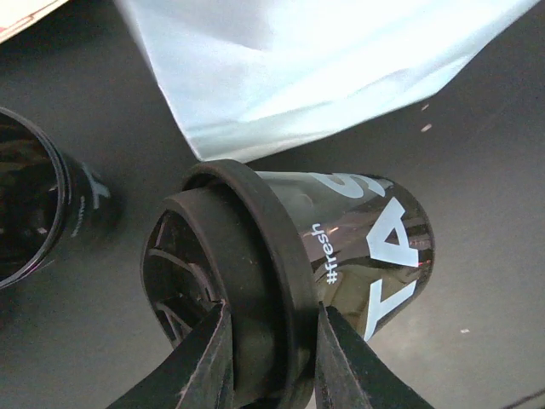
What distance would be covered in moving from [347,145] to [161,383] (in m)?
0.24

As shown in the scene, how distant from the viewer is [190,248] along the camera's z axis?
3.97 inches

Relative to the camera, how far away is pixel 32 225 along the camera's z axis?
23.3cm

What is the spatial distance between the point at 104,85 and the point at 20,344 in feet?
0.66

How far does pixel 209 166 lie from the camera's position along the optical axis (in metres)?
0.10

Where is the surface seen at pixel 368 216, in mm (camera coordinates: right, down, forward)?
(32, 3, 113)

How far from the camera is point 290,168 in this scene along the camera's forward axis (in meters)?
0.26

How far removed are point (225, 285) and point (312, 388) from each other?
3.8 cm

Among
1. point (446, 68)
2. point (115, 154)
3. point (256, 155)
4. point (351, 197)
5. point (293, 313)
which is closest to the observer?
point (293, 313)

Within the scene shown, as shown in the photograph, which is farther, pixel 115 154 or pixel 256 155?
pixel 115 154

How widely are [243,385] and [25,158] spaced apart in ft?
0.68

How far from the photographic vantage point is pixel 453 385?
252 mm

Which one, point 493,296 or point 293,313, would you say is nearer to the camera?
point 293,313

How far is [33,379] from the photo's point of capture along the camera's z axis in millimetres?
237

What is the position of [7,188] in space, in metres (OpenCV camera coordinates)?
(-0.174, -0.012, 0.216)

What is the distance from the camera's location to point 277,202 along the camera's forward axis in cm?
9.2

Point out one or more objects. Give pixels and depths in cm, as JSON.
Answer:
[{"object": "black lid", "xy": [264, 256], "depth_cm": 8.7}, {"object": "takeout coffee", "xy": [375, 243], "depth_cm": 11.0}]

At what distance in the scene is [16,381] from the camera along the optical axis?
0.24m
